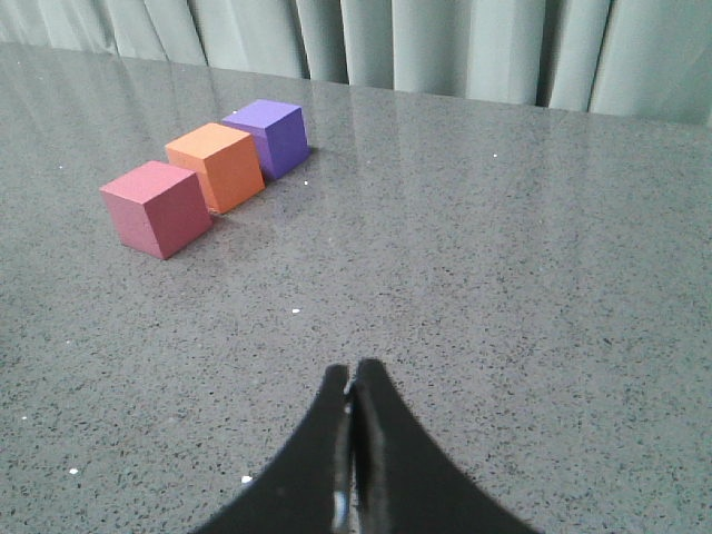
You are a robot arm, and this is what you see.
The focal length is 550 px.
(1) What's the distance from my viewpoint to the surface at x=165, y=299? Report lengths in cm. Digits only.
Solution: 43.6
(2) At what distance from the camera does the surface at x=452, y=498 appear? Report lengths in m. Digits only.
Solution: 0.067
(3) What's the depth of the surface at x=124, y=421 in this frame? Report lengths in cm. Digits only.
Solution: 34.3
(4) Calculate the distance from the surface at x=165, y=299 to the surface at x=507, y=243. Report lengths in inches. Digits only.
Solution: 11.0
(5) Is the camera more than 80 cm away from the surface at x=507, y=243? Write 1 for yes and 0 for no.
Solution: 0
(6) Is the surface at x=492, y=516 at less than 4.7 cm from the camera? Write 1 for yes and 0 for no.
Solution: 0
